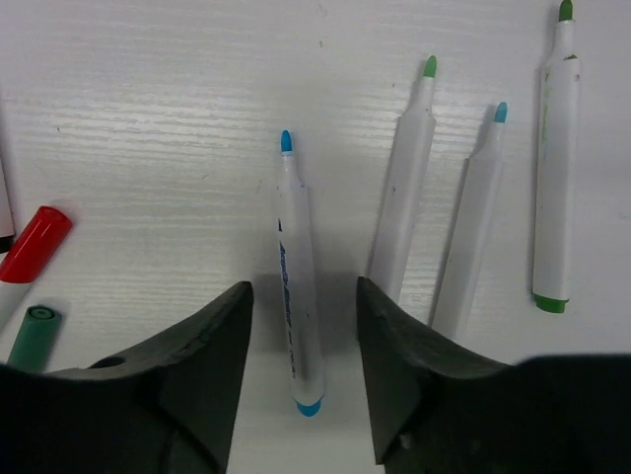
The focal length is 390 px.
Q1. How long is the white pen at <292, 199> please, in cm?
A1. Around 11.3 cm, longest side.

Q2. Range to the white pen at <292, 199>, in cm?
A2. 14.5 cm, roughly.

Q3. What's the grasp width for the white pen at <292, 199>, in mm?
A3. 13 mm

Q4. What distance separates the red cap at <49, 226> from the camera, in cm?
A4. The camera is 14.3 cm from the red cap at <49, 226>.

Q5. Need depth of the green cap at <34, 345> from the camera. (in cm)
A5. The camera is 15.1 cm from the green cap at <34, 345>.

